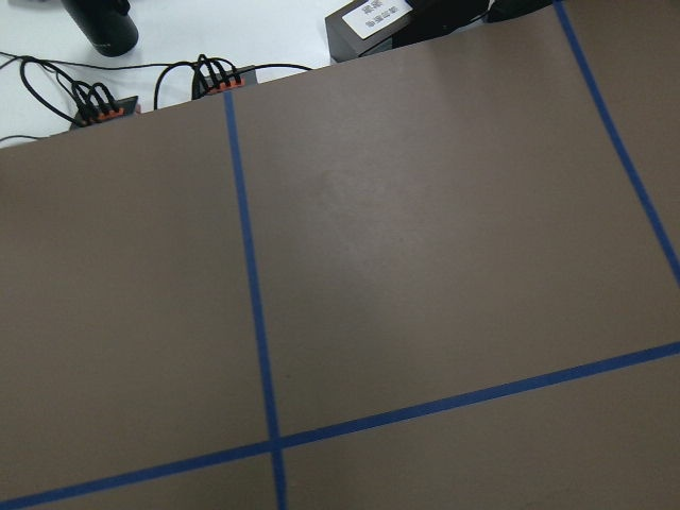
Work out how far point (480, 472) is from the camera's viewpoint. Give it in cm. 42.3
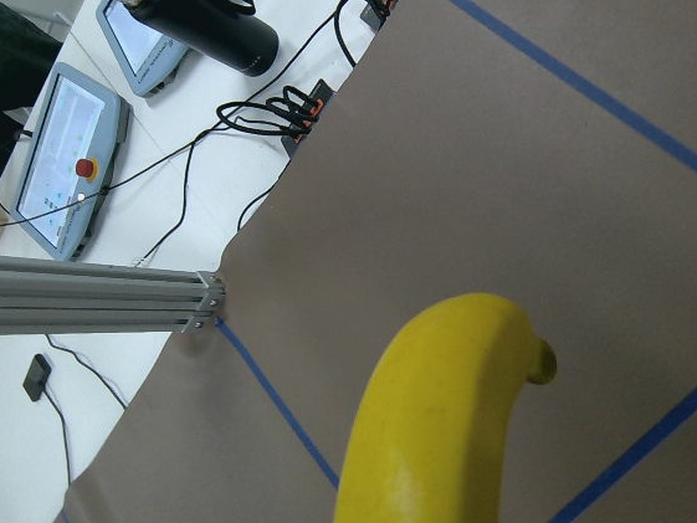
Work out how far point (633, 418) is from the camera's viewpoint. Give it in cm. 39.2
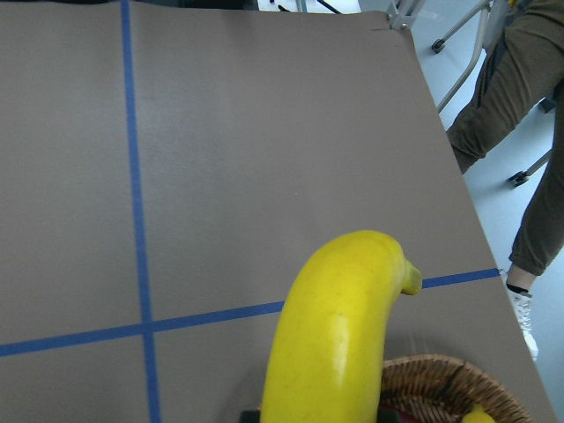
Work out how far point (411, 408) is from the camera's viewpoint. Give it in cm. 38.9
